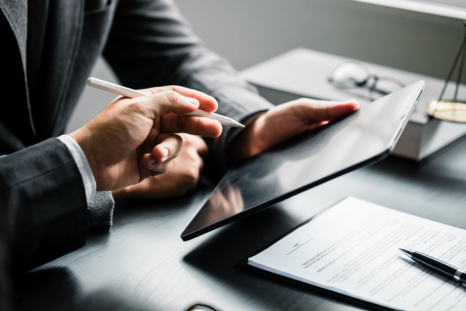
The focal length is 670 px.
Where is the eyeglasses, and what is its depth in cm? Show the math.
Location: (363, 80)
Edges: (332, 72), (404, 86)
Apparent span = √((404 − 332)² + (86 − 72)²) = 73 px
True span ≈ 10.7 cm
Depth = focal length × true span ÷ apparent span = 670 × 10.7 ÷ 73 = 98.2 cm
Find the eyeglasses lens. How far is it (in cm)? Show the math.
Location: (350, 75)
Edges: (330, 78), (369, 73)
Apparent span = √((369 − 330)² + (78 − 73)²) = 39 px
True span ≈ 5.9 cm
Depth = focal length × true span ÷ apparent span = 670 × 5.9 ÷ 39 = 101.4 cm
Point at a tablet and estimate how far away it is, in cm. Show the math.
Location: (307, 160)
Edges: (183, 233), (425, 88)
Apparent span = √((425 − 183)² + (233 − 88)²) = 282 px
True span ≈ 27.6 cm
Depth = focal length × true span ÷ apparent span = 670 × 27.6 ÷ 282 = 65.6 cm
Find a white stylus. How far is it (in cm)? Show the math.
Location: (138, 93)
Edges: (87, 80), (242, 125)
Apparent span = √((242 − 87)² + (125 − 80)²) = 161 px
True span ≈ 15.5 cm
Depth = focal length × true span ÷ apparent span = 670 × 15.5 ÷ 161 = 64.5 cm
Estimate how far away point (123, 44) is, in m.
1.034
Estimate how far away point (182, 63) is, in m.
0.966
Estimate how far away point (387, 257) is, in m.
0.606
